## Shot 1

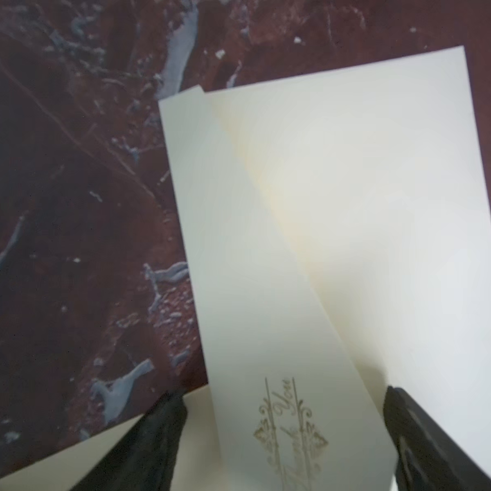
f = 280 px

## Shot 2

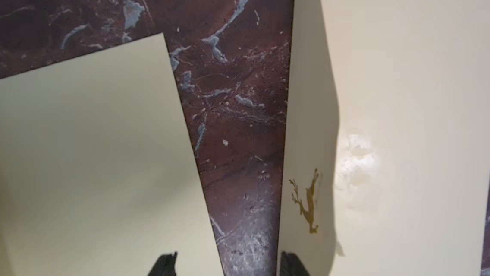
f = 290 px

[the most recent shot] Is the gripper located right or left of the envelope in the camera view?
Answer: Right.
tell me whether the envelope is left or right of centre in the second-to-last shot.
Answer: Right.
